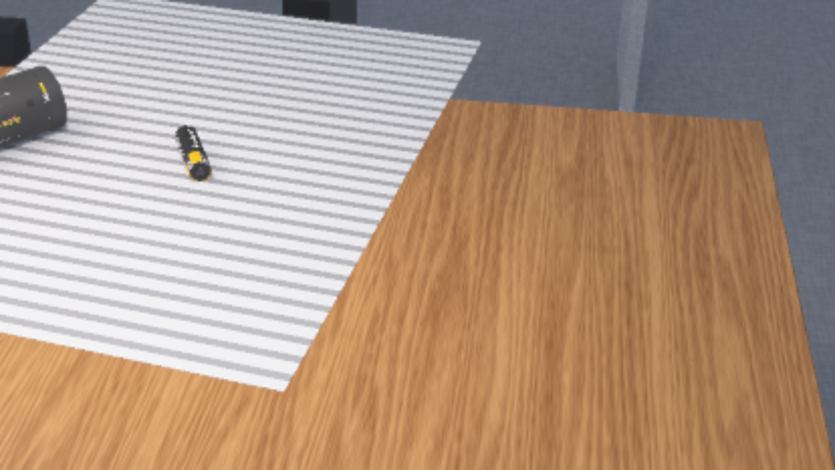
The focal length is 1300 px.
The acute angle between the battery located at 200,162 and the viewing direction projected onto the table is 20°.
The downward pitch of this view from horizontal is 33°.
